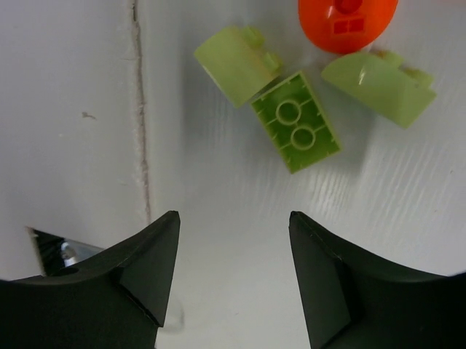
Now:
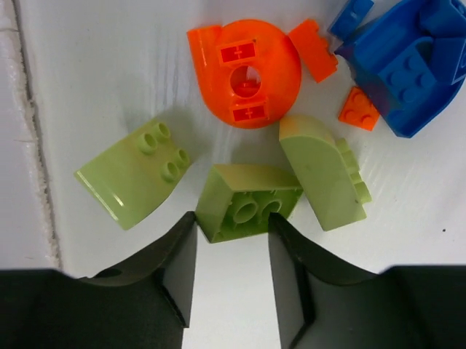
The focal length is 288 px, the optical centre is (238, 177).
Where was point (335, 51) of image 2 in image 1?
out of view
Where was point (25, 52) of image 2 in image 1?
out of view
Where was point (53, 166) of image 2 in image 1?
[148, 89]
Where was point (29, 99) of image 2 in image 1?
[134, 21]
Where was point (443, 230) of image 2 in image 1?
out of view
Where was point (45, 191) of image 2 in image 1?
[138, 116]
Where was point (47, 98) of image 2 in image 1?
[150, 18]
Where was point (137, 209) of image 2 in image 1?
[243, 84]
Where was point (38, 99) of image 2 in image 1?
[141, 20]
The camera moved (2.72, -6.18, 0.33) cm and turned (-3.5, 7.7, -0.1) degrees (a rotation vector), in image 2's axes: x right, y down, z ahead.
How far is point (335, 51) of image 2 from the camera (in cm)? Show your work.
Match in image 1: out of view, so can't triangulate
Estimated depth ~ 11.6 cm
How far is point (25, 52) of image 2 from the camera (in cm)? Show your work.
Match in image 1: out of view, so can't triangulate
Estimated depth ~ 13.8 cm
